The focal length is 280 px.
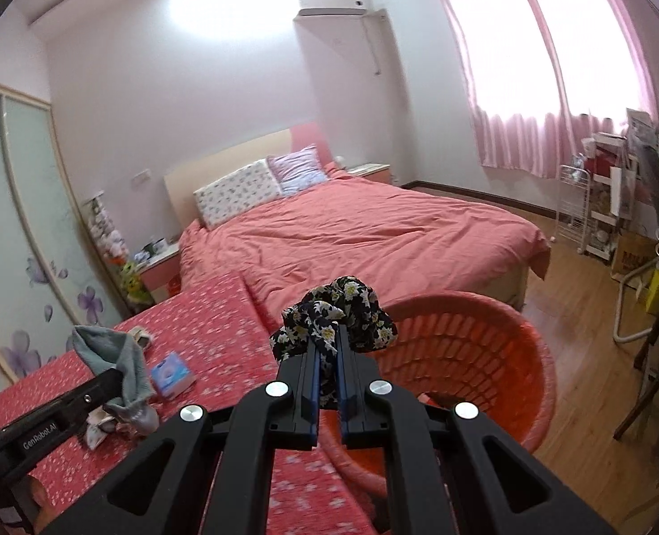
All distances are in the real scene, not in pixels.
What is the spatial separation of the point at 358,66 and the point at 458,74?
1035 millimetres

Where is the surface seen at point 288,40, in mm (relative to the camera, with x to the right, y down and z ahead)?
(-386, -2117, 1909)

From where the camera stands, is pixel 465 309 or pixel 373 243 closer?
pixel 465 309

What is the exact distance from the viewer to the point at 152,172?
1.842 metres

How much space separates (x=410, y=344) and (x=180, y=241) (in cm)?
191.9

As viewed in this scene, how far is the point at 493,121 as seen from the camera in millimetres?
1762

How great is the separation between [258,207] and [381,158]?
150.6 cm

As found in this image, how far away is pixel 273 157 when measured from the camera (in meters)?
2.161

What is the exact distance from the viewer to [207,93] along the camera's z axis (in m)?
1.817

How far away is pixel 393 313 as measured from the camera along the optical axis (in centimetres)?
36.6

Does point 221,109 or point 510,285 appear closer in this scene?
point 510,285

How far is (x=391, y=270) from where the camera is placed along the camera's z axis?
0.859 meters

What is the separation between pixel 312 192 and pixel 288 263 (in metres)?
1.056

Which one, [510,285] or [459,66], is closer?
[510,285]

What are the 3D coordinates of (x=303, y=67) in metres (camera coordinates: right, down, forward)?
(-0.243, -1.861, 2.078)

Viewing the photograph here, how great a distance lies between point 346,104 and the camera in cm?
239.7

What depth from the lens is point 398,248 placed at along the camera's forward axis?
99.5 centimetres

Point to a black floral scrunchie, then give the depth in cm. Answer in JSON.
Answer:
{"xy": [336, 309], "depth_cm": 11.8}
